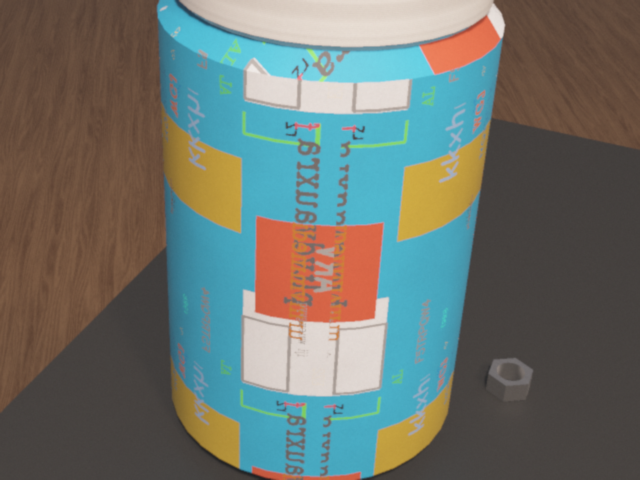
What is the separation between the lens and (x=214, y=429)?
0.302m

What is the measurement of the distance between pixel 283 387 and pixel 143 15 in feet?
5.477

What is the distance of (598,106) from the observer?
5.401ft

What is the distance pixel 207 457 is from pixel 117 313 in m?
0.077

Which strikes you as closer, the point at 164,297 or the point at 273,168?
the point at 273,168

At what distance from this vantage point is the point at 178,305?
29.5 cm

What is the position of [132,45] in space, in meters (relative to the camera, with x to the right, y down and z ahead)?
(-0.304, -0.316, 1.759)

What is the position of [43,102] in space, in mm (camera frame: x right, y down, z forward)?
(-401, -199, 1571)

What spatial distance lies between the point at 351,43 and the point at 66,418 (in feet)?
0.516

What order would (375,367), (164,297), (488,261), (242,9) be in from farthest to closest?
(488,261) > (164,297) > (375,367) > (242,9)

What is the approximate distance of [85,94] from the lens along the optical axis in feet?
5.248

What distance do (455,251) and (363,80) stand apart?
0.207 feet

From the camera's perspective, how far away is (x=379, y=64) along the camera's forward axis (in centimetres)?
23.6

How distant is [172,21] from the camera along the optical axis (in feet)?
0.833

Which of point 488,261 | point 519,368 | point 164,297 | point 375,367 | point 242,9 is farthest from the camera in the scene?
point 488,261

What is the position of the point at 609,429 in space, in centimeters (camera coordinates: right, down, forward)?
(8.9, 5.8, 33.3)

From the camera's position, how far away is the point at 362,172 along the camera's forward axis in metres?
0.247

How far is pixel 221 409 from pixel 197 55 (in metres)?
0.102

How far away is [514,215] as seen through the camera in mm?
437

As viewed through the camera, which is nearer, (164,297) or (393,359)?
(393,359)

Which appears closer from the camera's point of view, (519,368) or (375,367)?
(375,367)

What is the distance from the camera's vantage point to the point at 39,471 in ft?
1.007

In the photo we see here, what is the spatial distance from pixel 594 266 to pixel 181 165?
0.200 m
